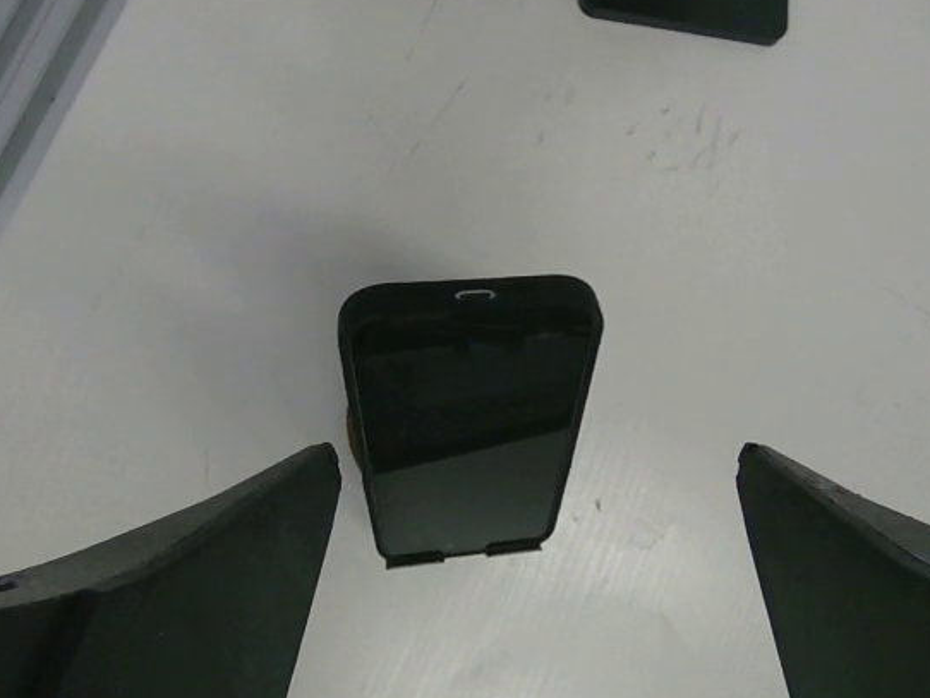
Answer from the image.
fingertip approach distance the phone located at (465, 373): 4.8 cm.
lateral correction for the phone located at (465, 373): Left.
